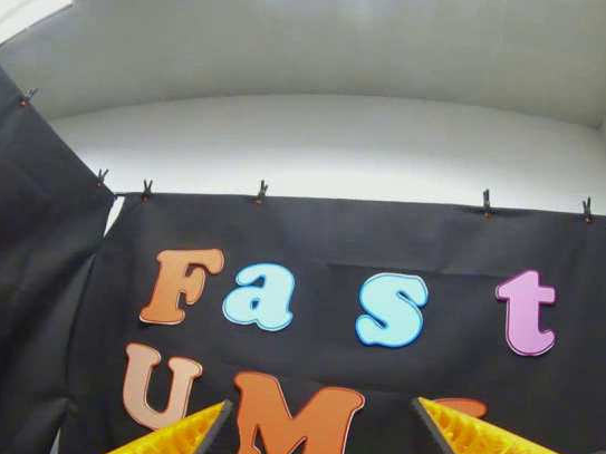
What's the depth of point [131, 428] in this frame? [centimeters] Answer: 77.5 centimeters
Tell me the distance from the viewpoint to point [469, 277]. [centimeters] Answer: 82.6 centimeters
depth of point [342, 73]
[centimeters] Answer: 226.4 centimeters
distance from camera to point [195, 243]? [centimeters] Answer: 107.3 centimeters
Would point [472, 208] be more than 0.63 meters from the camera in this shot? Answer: yep
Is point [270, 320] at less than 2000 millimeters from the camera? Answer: yep
